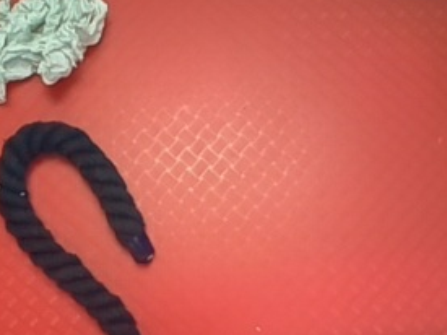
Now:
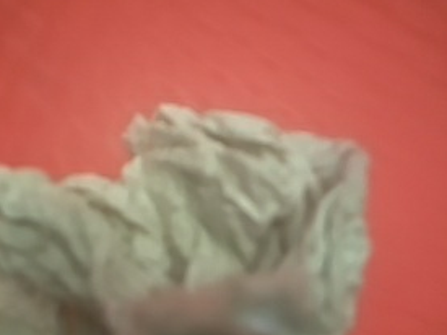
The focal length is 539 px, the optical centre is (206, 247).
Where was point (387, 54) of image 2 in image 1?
[219, 14]
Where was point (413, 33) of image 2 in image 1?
[233, 8]
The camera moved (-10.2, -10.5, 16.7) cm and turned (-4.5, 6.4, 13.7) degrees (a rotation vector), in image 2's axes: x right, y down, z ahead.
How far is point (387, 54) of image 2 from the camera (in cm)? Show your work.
Same point in image 1: (219, 14)
Lens distortion: small
Without the rotation = (219, 14) rotated by (4.5, -6.4, -13.7) degrees = (95, -29)
Shift in x = 95 - 387 = -292 px
Pixels from centre = 95 - 206 = -111 px
Depth = (focal length * move right - pixels from centre * move ahead) / shift = (539 * (-10.2) - (-111) * 16.7) / (-292) = (-5497.8 - (-1853.7)) / (-292) = -3644.1 / (-292) = 12.5 cm
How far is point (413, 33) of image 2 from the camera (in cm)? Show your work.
Same point in image 1: (233, 8)
Lens distortion: too large to triangulate
Depth ≈ 12.3 cm
